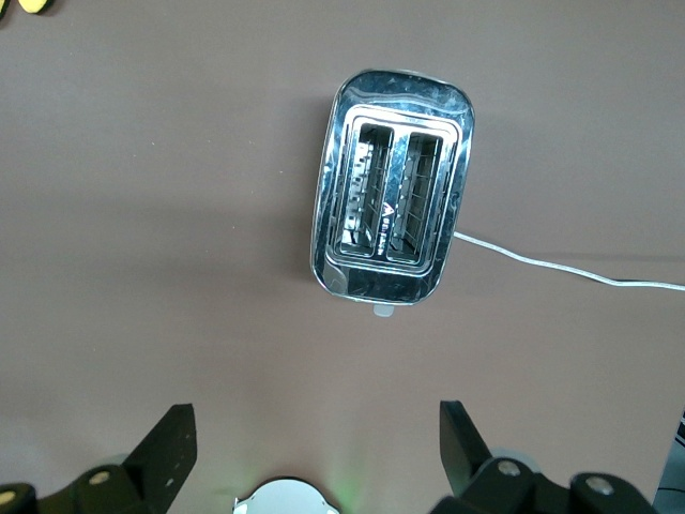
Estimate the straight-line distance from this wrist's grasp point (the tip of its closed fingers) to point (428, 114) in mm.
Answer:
348

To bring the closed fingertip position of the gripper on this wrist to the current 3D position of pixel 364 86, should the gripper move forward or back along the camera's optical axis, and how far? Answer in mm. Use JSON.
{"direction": "forward", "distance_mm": 253}

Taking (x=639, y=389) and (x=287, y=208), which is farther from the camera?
(x=639, y=389)

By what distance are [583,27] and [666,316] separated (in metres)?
0.474

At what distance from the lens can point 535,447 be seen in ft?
2.393

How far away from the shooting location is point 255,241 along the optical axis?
2.074ft

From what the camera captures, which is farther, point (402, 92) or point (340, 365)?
point (340, 365)

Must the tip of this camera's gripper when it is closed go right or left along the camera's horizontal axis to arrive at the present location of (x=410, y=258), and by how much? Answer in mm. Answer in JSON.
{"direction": "right", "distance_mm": 86}

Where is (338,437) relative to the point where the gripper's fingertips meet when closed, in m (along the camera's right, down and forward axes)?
(0.000, 0.250, 0.551)

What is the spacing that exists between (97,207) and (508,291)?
2.113 ft

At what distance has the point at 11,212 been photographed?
608 mm

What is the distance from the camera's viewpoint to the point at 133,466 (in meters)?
0.115

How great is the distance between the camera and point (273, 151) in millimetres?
602

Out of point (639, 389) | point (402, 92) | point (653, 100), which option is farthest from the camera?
point (639, 389)

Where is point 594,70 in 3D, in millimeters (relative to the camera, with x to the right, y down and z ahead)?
(358, -270, 587)

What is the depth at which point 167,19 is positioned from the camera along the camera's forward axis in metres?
0.558

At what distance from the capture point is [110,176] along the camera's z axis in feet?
1.968

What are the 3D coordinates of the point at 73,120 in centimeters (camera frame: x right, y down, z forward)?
(-38.4, -19.5, 58.0)

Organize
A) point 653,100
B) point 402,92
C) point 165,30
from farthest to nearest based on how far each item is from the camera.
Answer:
point 653,100 → point 165,30 → point 402,92

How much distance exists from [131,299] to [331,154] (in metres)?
0.424

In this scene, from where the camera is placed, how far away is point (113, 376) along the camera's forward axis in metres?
0.678

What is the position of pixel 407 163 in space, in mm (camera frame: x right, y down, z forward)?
(83, -127, 552)

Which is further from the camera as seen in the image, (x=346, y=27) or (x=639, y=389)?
(x=639, y=389)

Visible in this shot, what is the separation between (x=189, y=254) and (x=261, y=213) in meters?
0.128

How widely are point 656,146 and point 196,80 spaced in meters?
0.680

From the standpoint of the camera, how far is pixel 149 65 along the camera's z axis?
56.9 cm

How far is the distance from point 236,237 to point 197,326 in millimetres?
160
